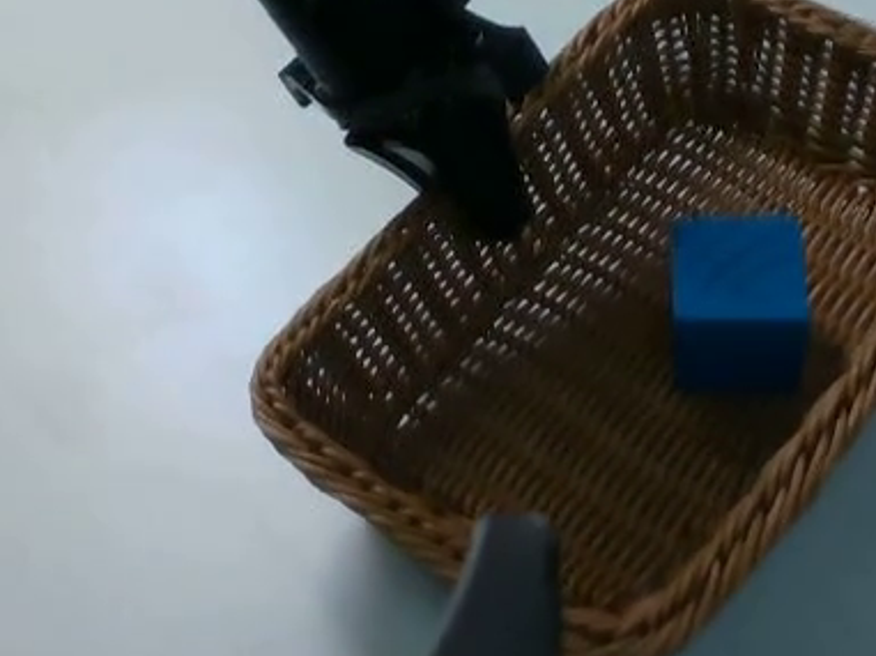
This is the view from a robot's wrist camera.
Edge to edge, the blue cube at column 739, row 268 spans 5.0cm.
The z-distance from the camera to the blue cube at column 739, row 268 is 54.4cm.
The segment joining the wicker basket at column 458, row 380 and the blue cube at column 739, row 268 has a length of 12.7cm.
From where the picture was taken, the wicker basket at column 458, row 380 is about 58.6cm away.
